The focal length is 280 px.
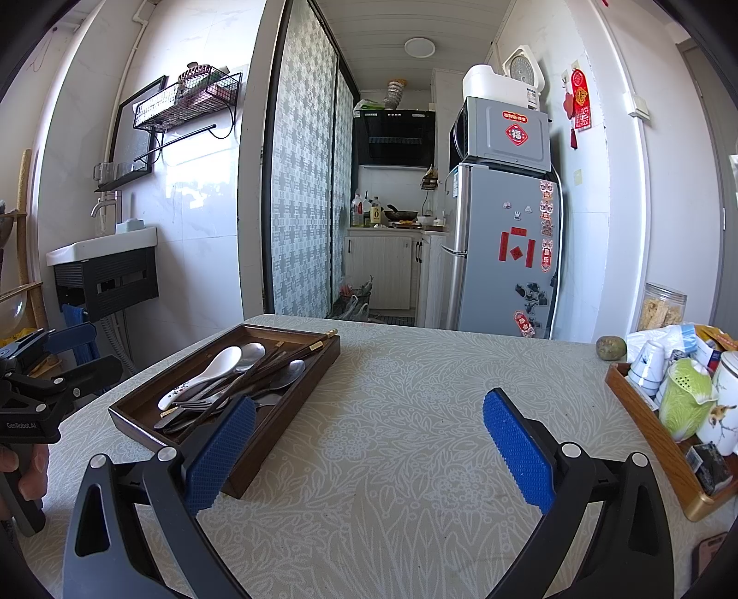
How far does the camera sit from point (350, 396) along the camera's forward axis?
31.6 cm

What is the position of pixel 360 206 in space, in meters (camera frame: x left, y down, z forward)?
(0.064, -0.862, 2.222)

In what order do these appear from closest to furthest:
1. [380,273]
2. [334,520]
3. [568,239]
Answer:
[334,520], [568,239], [380,273]

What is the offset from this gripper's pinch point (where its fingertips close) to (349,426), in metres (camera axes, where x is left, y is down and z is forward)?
(0.020, 0.077, 0.132)

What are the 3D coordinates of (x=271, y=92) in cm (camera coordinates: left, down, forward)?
(36.9, -83.8, 79.8)

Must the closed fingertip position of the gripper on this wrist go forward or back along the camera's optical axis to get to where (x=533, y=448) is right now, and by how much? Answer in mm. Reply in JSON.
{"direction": "back", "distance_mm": 63}

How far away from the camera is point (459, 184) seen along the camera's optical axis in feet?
2.743

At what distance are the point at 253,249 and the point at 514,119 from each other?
994 millimetres

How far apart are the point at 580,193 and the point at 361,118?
6.941 ft

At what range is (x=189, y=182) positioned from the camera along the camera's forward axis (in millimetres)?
705

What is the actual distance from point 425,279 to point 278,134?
3.284 ft

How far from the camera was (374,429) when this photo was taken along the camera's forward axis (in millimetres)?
259

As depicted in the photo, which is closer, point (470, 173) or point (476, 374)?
point (476, 374)

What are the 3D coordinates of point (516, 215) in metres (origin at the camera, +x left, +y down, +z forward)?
(-0.499, -0.321, 0.824)

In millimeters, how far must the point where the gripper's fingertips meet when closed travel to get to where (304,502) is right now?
122

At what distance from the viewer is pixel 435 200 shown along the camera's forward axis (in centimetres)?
229.6

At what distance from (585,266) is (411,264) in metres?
1.567

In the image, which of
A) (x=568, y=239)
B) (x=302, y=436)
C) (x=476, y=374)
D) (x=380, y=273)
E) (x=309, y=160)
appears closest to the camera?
(x=302, y=436)

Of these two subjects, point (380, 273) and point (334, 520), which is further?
point (380, 273)

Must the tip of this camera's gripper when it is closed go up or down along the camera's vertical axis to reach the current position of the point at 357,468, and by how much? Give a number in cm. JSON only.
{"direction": "down", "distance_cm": 9.4}

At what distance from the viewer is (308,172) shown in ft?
4.413

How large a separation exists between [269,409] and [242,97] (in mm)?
859

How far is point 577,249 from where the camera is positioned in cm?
77.1

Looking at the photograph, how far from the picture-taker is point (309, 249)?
148.6cm

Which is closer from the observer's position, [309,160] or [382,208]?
[309,160]

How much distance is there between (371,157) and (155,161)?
2.106m

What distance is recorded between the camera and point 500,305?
3.021 feet
